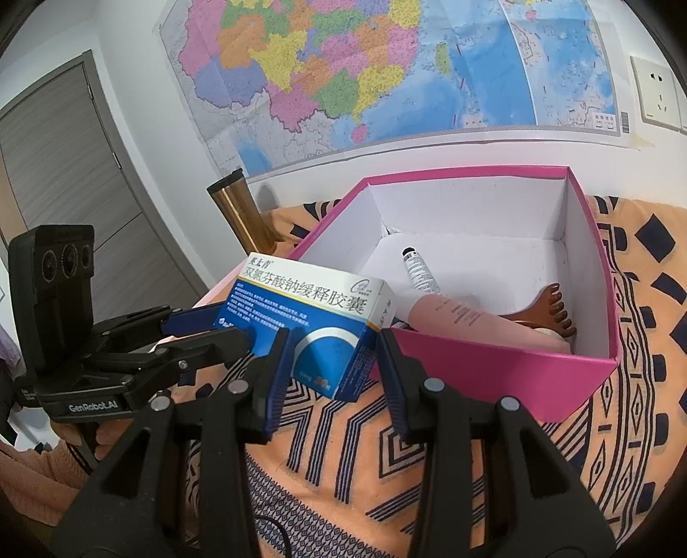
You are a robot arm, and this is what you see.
Operator: Need to know how much deeper pixel 548,259 is than pixel 322,356. [cm] Number only.
Robot: 12.4
Operator: If you measured straight from pixel 332,302 to pixel 535,286 with a ruler, what would you get, in cm? Number only.
Robot: 24.5
Operator: Is pixel 535,286 further back in the scene than pixel 244,163? Write 1 for yes and 0 for no.
Robot: 0
